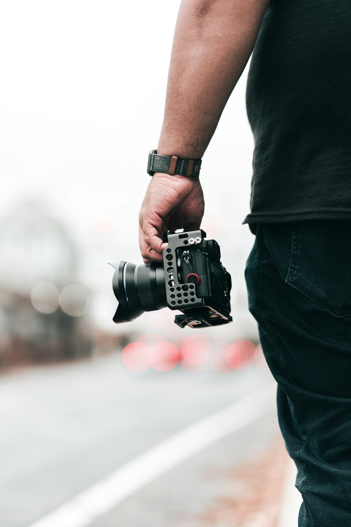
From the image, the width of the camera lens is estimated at 3 inches.
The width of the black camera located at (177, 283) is 5 inches.
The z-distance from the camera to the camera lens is 48 inches.
